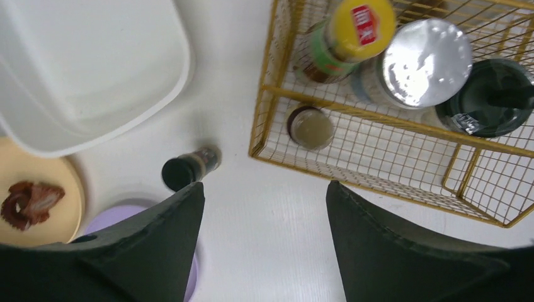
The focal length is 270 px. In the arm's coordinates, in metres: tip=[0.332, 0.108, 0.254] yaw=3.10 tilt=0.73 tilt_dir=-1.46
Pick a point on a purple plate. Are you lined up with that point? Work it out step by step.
Purple plate: at (117, 213)
Spot straight below the gripper: (289, 139)
Error right in the picture ≈ -0.263 m
Error up in the picture ≈ -0.118 m
Picture right, in the arm's axes = (cos(yaw), sin(yaw)) = (cos(3.10), sin(3.10)) = (-0.999, 0.042)
Picture up, in the arm's axes = (-sin(yaw), cos(yaw)) = (-0.042, -0.999)
Move = error right · picture right + error up · picture up = -0.263 · (-0.999, 0.042) + (-0.118) · (-0.042, -0.999) = (0.268, 0.107) m
Goal = tip + move = (0.332, 0.108) + (0.268, 0.107) = (0.600, 0.215) m
Length of the move = √(0.268² + 0.107²) = 0.289 m
Lined up (within 0.02 m)? 0.289 ≥ 0.02, so no
